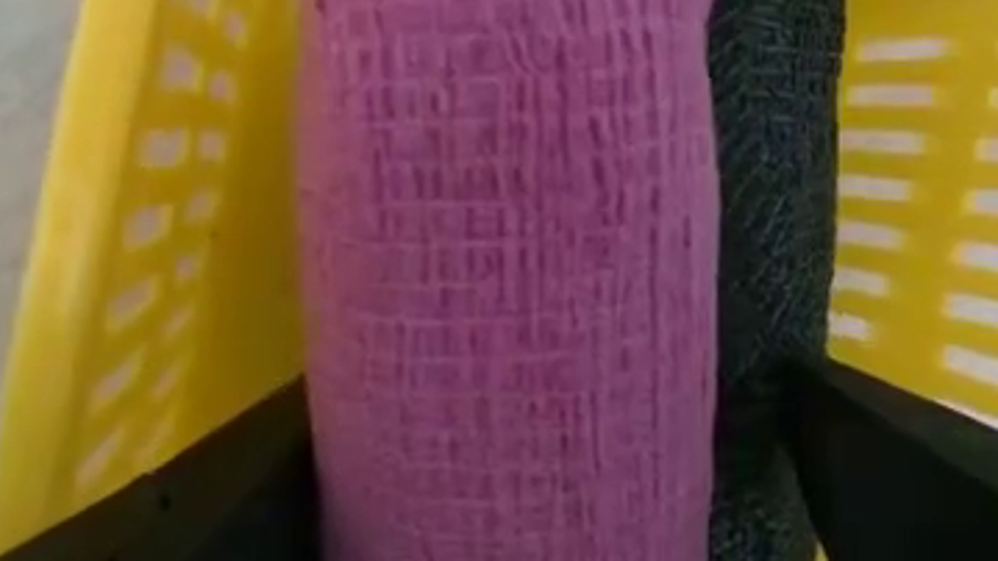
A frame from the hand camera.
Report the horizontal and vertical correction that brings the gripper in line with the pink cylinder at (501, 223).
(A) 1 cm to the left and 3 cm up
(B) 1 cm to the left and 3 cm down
A
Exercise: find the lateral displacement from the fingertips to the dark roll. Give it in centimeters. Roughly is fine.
2 cm to the right
